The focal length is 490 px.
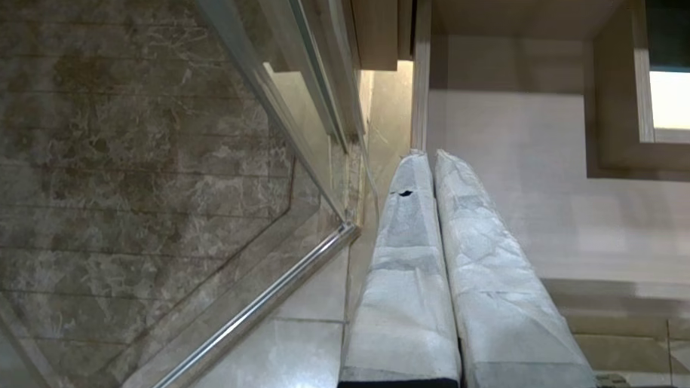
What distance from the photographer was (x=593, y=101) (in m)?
0.67

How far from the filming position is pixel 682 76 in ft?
2.32

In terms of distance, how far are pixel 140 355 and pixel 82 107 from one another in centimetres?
50.9

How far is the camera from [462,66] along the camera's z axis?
0.70 m

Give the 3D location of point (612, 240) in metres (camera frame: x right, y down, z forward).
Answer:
(0.359, 0.063, 0.626)

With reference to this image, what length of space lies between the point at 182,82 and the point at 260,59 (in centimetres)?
74.0

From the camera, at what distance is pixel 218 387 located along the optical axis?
87.9cm

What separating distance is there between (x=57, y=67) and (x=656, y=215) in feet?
3.76

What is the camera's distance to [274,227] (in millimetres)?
927

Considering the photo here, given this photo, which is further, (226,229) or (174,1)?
(174,1)

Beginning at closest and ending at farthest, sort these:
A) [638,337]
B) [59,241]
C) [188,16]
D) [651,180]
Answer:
[651,180]
[638,337]
[59,241]
[188,16]

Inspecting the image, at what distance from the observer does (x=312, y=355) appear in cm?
87.9

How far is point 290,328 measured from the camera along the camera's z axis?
35.17 inches

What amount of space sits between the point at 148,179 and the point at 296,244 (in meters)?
0.32

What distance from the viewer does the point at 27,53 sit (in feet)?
3.57

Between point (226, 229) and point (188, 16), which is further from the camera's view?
point (188, 16)

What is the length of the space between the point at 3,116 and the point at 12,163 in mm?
111

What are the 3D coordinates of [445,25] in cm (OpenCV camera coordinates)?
(14.5, -24.2, 69.6)

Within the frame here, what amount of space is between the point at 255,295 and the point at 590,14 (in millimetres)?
691

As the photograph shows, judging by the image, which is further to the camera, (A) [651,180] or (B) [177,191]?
(B) [177,191]

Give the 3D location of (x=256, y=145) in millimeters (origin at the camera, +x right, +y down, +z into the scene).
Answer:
(-169, -94, 971)

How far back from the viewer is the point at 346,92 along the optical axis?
0.72 meters

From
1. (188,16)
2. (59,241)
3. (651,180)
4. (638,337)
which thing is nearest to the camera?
(651,180)
